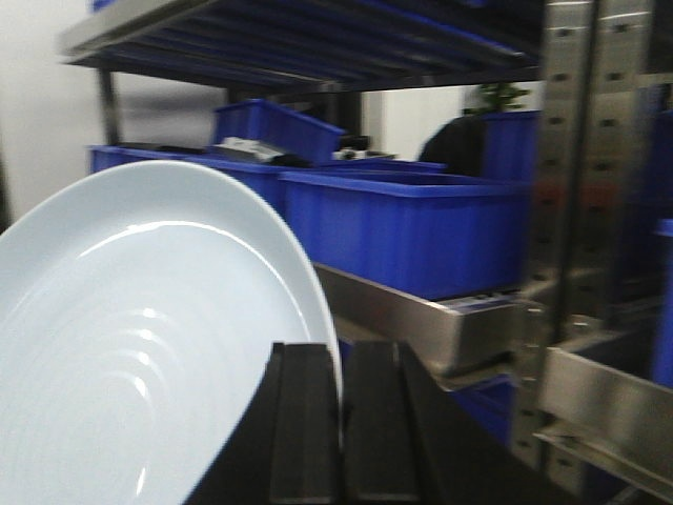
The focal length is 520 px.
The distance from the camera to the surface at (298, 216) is 96.7 centimeters.
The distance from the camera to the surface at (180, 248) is 19.9 centimeters.
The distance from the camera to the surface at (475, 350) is 69.4 centimeters.
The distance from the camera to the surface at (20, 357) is 19.9 centimeters.
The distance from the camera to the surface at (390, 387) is 9.7 centimeters.
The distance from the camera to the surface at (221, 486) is 6.9 centimeters.
